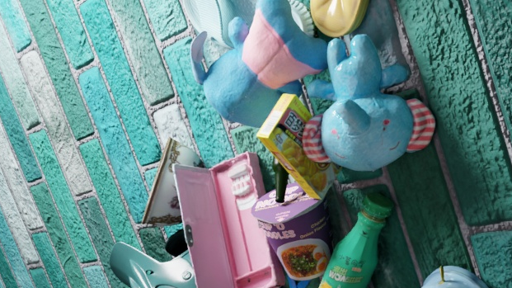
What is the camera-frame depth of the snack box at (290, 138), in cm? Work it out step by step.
Edge pixels: (271, 110), (332, 184)
Real size parallel to the image plane ~ 13.5 cm
Apparent size = sqrt((332 - 271)**2 + (184 - 110)**2) = 96 px
Focal length ~ 760 px
Depth = focal length * real size / apparent size = 760 * 13.5 / 96 = 106.9 cm
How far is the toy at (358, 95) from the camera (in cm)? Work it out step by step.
Edge pixels: (365, 34), (365, 171)
Real size parallel to the image plane ~ 18.0 cm
Apparent size = 171 - 34 = 137 px
Depth = focal length * real size / apparent size = 760 * 18.0 / 137 = 99.9 cm
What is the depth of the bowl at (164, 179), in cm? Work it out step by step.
Edge pixels: (175, 139), (147, 225)
Real size parallel to the image plane ~ 16.0 cm
Apparent size = sqrt((175 - 147)**2 + (225 - 139)**2) = 90 px
Depth = focal length * real size / apparent size = 760 * 16.0 / 90 = 135.1 cm
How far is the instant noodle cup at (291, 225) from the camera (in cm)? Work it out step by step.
Edge pixels: (273, 190), (318, 278)
Real size parallel to the image plane ~ 15.2 cm
Apparent size = sqrt((318 - 273)**2 + (278 - 190)**2) = 99 px
Depth = focal length * real size / apparent size = 760 * 15.2 / 99 = 116.7 cm
